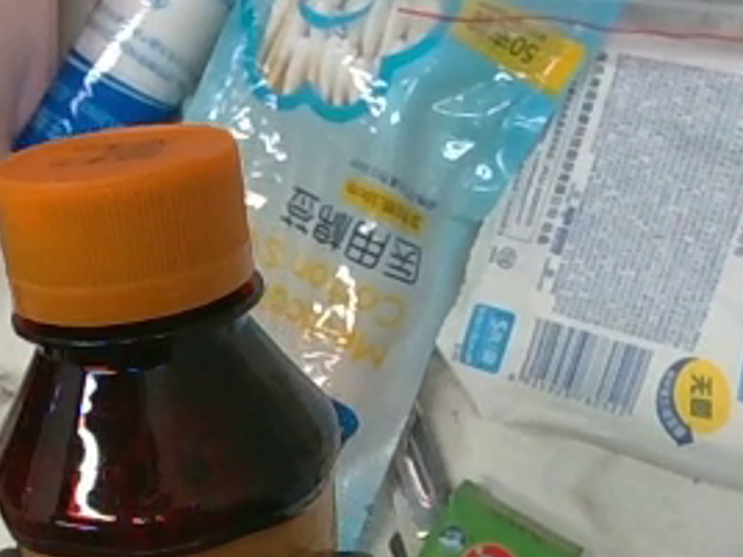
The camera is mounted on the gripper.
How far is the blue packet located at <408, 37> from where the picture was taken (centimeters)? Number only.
26.1

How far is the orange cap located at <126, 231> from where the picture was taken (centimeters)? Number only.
11.3

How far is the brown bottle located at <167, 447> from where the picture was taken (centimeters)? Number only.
11.9

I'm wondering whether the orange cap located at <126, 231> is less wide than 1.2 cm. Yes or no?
no

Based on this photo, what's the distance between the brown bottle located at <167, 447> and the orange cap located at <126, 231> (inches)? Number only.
0.9

